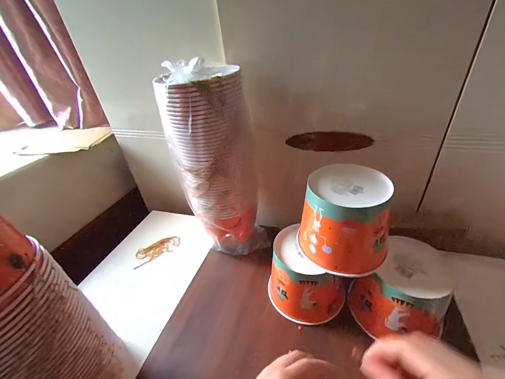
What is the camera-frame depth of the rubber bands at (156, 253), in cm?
67.1
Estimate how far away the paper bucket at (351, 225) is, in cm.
41.7
